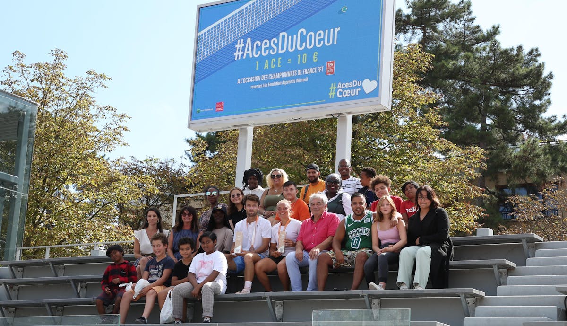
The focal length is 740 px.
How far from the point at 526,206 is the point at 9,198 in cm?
1602

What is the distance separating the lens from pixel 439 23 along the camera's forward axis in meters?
29.5

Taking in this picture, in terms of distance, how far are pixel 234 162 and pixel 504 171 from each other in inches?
402

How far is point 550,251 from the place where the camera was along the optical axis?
27.6 feet

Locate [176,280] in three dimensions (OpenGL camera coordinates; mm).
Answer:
(-1251, -1363, -8625)

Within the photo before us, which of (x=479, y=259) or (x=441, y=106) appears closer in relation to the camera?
(x=479, y=259)

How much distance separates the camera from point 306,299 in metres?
8.19

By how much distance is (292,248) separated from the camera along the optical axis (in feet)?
28.3

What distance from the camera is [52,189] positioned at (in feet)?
71.2

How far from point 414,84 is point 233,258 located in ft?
48.5

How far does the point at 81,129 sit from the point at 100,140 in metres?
1.03

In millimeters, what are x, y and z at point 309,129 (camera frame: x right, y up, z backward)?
(754, 951, -21312)

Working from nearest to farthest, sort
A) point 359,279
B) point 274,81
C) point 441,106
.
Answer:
point 359,279
point 274,81
point 441,106

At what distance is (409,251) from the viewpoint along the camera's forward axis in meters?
7.61

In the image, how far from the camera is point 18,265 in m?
11.6

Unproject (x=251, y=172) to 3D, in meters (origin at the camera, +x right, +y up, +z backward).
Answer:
(-0.44, -0.13, -10.24)

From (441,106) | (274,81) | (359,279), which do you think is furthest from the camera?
(441,106)

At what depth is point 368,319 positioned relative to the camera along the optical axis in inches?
248

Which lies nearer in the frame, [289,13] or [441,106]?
[289,13]

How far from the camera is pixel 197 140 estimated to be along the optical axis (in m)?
26.5

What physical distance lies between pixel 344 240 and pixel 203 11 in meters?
6.17

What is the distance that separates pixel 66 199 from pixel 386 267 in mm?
16168

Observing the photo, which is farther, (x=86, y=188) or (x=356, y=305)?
(x=86, y=188)
